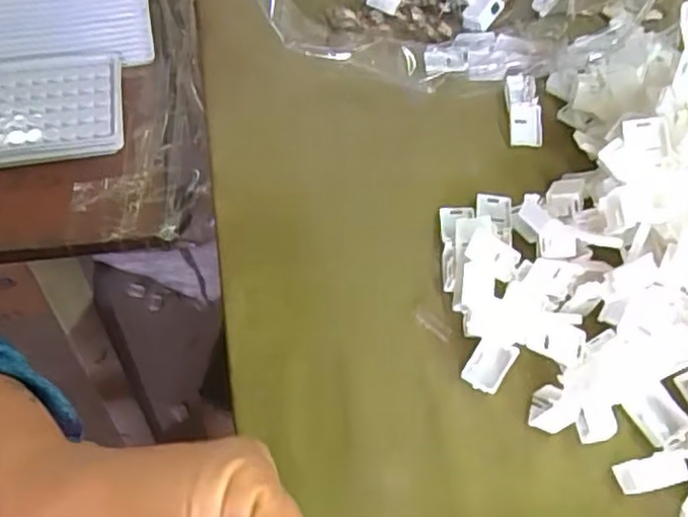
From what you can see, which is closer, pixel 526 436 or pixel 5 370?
pixel 5 370

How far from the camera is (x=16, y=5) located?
0.464 meters

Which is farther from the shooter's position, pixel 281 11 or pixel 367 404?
pixel 281 11

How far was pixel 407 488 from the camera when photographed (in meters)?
0.312

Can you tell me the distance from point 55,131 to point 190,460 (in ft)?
1.022

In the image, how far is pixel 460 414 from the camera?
1.098 feet

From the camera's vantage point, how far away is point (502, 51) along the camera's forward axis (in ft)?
1.532

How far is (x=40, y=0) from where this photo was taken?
18.32 inches

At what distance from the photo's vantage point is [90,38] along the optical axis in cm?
48.9

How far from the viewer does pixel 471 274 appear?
356 millimetres

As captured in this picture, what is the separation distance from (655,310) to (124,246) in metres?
0.309

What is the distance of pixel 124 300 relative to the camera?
47.11 inches

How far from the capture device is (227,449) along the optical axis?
234 millimetres

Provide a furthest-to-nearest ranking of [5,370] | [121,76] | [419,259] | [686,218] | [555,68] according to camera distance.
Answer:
[121,76]
[555,68]
[419,259]
[686,218]
[5,370]

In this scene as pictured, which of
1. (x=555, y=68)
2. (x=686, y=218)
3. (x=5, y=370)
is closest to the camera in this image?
(x=5, y=370)

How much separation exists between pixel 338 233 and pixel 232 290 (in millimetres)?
70

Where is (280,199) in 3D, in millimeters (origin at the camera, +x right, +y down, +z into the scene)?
(-38, -35, 397)

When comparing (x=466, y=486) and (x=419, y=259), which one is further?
(x=419, y=259)

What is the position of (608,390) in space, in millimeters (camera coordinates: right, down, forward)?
(119, 59, 324)

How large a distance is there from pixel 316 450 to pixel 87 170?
10.46 inches

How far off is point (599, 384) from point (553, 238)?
0.078 m

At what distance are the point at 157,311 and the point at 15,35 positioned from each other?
771 mm

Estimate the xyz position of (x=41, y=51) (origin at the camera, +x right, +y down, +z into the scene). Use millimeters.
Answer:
(-228, -156, 485)
